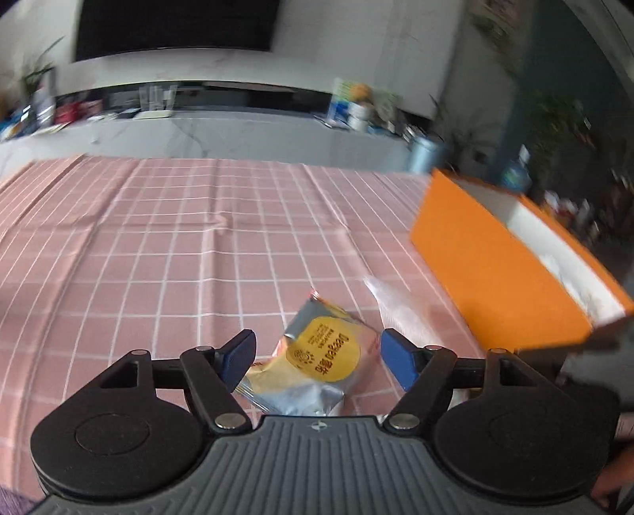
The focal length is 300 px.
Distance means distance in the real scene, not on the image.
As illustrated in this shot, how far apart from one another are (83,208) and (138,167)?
0.178 metres

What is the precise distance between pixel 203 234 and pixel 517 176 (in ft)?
8.435

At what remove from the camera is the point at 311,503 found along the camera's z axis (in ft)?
0.132

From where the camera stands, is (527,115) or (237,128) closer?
(237,128)

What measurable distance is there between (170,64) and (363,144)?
1.242 meters

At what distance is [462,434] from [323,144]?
165.9 cm

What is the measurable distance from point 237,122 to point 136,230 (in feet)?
4.120

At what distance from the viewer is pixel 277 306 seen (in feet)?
0.915

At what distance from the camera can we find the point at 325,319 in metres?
0.227

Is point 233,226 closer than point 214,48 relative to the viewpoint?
Yes

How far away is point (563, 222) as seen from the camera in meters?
2.082

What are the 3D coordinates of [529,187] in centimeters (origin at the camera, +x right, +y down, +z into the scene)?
(184.2, -68.7, 204.3)

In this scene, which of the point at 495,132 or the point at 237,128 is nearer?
the point at 237,128

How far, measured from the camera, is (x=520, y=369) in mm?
72

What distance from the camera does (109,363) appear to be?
0.185 meters

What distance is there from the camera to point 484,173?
7.279 ft

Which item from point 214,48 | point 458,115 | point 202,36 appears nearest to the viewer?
point 202,36

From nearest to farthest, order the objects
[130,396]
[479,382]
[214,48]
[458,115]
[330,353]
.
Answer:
[130,396] → [479,382] → [330,353] → [214,48] → [458,115]

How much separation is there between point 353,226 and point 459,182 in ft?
0.569

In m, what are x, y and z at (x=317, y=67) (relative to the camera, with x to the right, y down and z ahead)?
(-0.012, -1.175, 1.459)

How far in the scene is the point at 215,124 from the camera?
132.5cm

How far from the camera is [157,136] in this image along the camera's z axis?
1.260m

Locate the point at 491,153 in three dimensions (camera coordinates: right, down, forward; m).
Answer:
(1.482, -0.973, 2.098)
